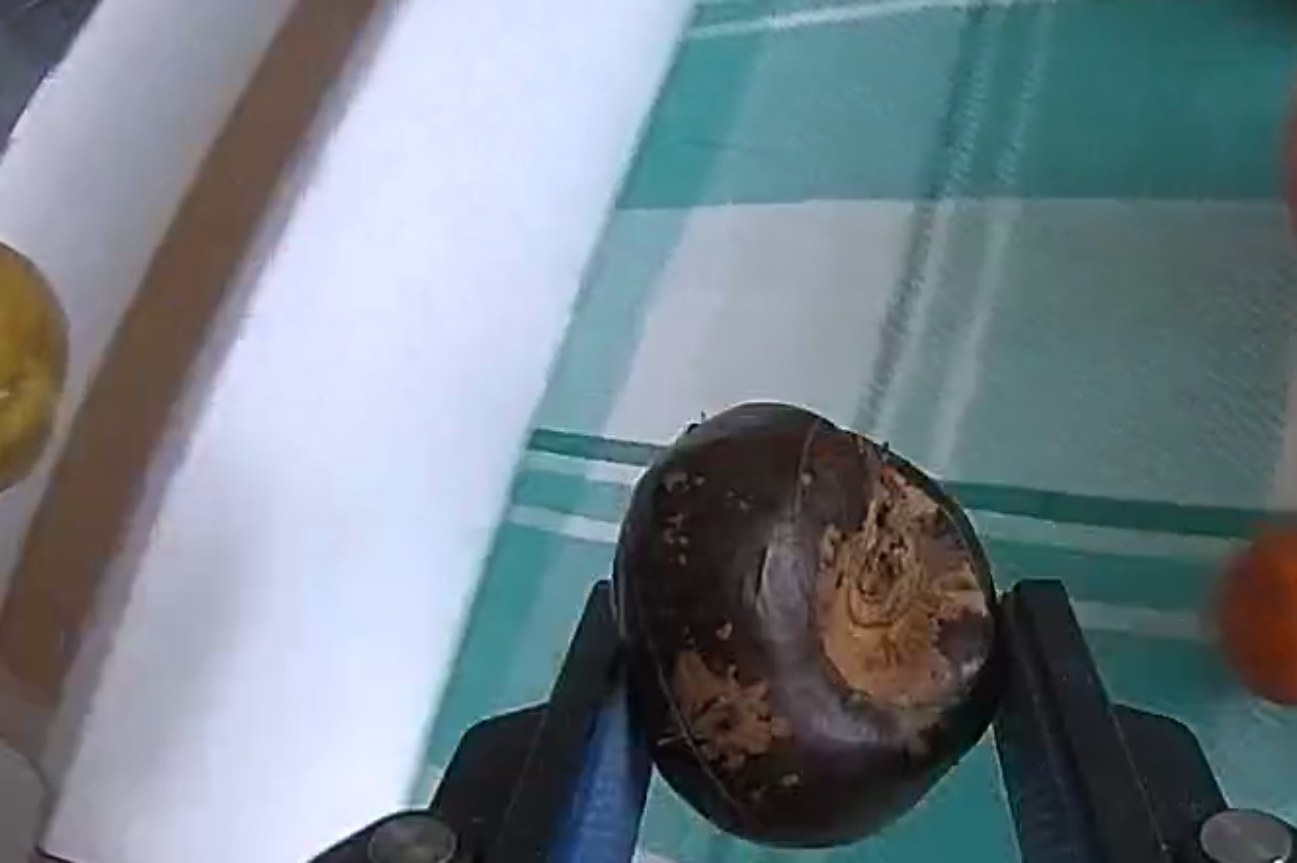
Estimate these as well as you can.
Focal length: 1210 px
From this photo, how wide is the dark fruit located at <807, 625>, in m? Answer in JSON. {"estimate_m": 0.033}
